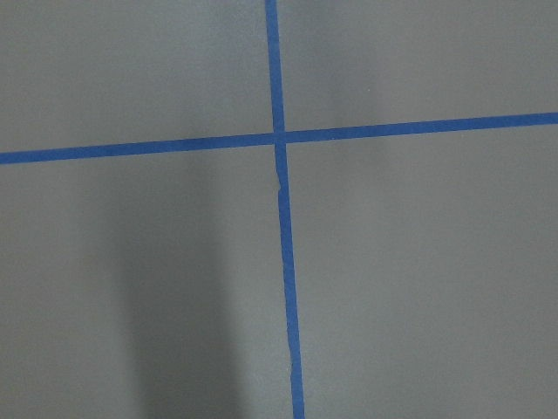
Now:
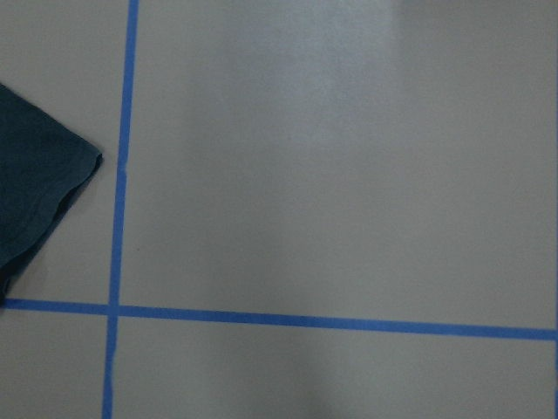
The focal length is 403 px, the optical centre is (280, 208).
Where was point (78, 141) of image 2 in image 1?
out of view
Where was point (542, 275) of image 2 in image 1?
[259, 80]
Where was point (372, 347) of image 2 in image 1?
[97, 176]
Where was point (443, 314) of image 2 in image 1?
[164, 132]
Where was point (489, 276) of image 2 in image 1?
[206, 87]
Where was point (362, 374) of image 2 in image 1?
[90, 205]
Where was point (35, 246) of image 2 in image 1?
out of view
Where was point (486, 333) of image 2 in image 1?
[210, 145]
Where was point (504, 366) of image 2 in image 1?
[230, 176]
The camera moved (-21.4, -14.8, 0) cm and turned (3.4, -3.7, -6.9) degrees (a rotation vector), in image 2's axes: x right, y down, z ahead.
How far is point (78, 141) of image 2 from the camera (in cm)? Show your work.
In image 1: out of view, so can't triangulate
Depth by eye: about 38.1 cm
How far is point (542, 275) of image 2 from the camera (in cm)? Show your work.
In image 1: (259, 80)
Lens distortion: small
With the camera's turn undone = (259, 80) rotated by (-3.4, 3.7, 6.9) degrees = (299, 106)
Parallax in x = 299 - 542 = -243 px
Pixels from centre = 299 - 280 = 19 px
Depth = (focal length * move right - pixels from centre * move ahead) / parallax = (403 * (-21.4) - 19 * 0) / (-243) = (-8624.2 - 0) / (-243) = -8624.2 / (-243) = 35.5 cm
